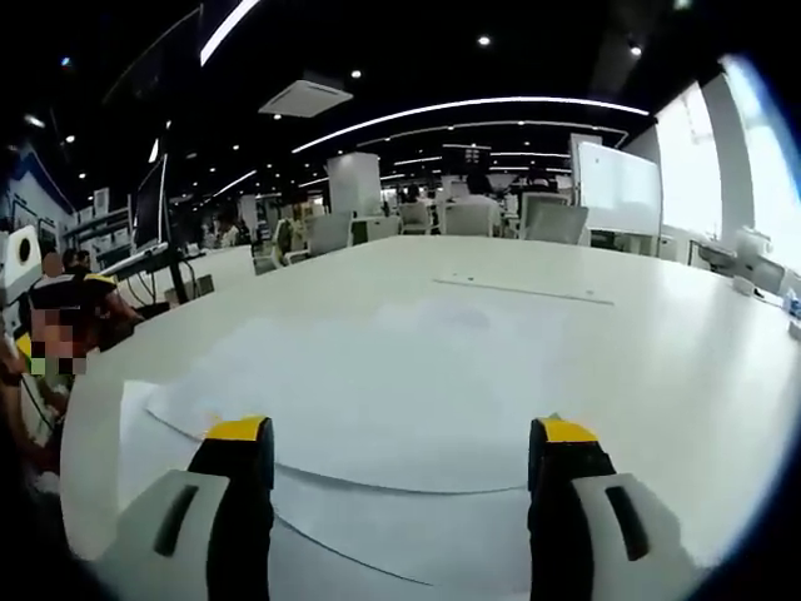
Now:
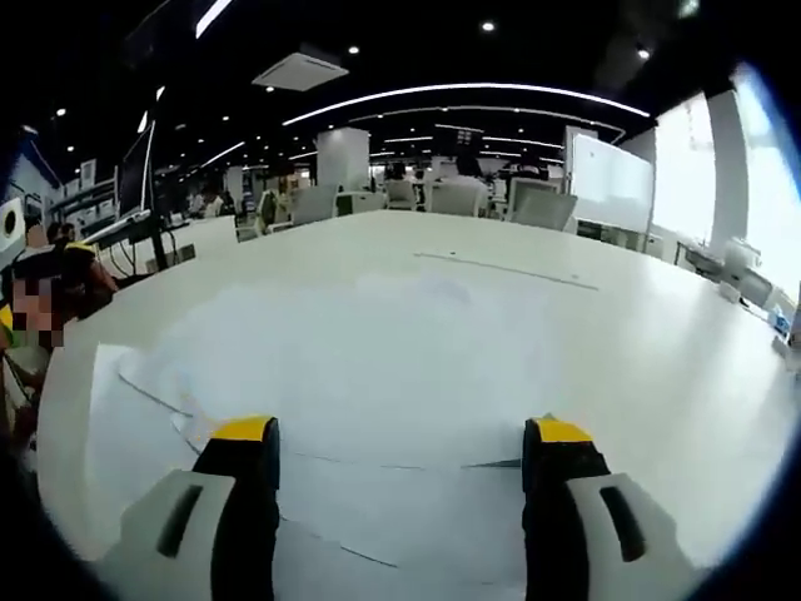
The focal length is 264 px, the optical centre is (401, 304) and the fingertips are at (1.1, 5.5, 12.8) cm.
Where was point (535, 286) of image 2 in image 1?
[549, 305]
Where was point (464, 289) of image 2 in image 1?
[479, 313]
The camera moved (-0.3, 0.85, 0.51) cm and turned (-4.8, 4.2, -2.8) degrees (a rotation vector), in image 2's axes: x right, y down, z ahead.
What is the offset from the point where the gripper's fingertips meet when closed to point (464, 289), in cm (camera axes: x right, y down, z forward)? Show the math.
Same point in image 1: (479, 313)
Lens distortion: small
With the camera's turn undone = (479, 313) rotated by (4.8, -4.2, 2.8) degrees = (458, 294)
Parallax in x = 458 - 464 = -6 px, too small to triangulate
Depth ≈ 28.5 cm
Right of the camera ≈ 7.0 cm
Down from the camera ≈ -1.6 cm
From the fingertips = (right, down, depth) - fingertips = (7.0, -1.6, 28.5) - (1.1, 5.5, 12.8) = (5.9, -7.1, 15.7) cm
Between the fingers? no
